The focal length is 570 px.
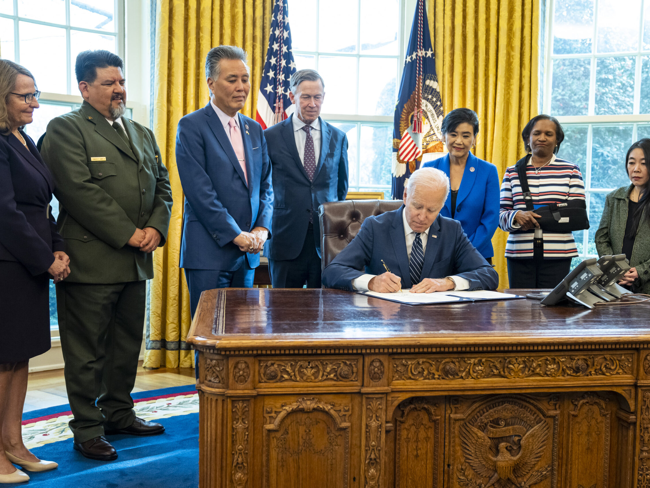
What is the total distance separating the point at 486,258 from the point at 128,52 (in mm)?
2828

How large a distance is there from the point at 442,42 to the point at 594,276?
9.64 ft

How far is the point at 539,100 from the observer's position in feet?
14.4

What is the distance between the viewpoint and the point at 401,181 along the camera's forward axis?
4.15 metres

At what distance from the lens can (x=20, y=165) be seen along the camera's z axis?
201cm

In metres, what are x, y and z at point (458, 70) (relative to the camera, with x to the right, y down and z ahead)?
(1.00, -1.29, 4.25)

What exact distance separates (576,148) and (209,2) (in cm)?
297

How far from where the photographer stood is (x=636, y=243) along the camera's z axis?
2.88 meters

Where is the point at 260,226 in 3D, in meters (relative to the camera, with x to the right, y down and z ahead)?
(-0.30, -0.08, 2.67)

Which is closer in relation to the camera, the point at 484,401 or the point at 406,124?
the point at 484,401

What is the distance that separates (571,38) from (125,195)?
3719 millimetres

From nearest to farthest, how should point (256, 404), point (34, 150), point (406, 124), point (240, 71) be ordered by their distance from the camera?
point (256, 404), point (34, 150), point (240, 71), point (406, 124)

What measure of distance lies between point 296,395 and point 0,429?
136 centimetres

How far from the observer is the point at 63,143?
2236mm

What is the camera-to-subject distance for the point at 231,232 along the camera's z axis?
8.06 feet

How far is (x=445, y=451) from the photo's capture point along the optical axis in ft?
4.70

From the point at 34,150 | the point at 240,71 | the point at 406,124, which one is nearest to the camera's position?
the point at 34,150

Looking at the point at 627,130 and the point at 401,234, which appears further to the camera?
the point at 627,130

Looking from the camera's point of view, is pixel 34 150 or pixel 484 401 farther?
pixel 34 150

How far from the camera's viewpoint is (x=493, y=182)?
9.82ft

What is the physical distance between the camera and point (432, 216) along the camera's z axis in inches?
83.2

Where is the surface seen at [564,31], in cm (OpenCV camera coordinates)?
(187, -167, 443)

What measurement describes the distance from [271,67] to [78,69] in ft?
6.18
